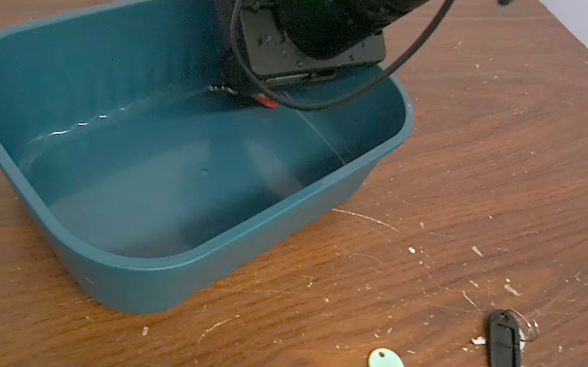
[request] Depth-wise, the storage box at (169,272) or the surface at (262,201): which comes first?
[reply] The storage box at (169,272).
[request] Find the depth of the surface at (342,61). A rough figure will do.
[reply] 26 cm.
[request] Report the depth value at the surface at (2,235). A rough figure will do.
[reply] 24 cm.
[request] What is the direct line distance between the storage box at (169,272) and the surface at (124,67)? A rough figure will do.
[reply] 16 cm.
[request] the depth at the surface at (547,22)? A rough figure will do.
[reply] 70 cm.
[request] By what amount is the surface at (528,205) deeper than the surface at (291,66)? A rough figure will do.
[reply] 17 cm.
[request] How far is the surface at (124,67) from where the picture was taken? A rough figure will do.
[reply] 30 cm.
